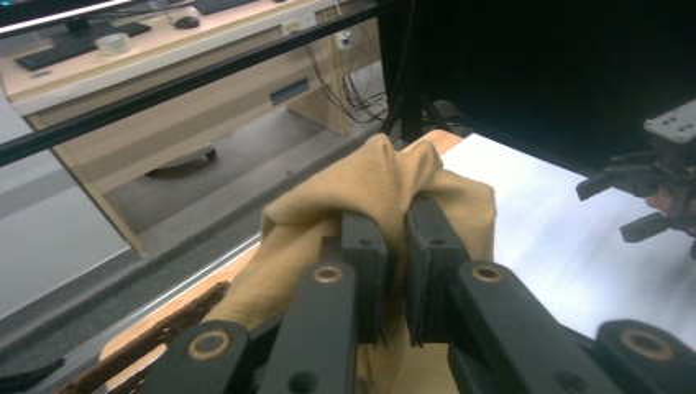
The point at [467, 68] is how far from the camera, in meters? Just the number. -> 1.63
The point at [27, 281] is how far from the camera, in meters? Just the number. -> 1.26
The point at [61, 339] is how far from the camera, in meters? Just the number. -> 1.25
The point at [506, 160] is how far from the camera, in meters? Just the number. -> 0.72
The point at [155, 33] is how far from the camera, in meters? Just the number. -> 1.35
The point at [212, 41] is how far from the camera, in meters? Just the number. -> 1.31
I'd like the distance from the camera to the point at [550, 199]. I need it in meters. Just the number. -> 0.62
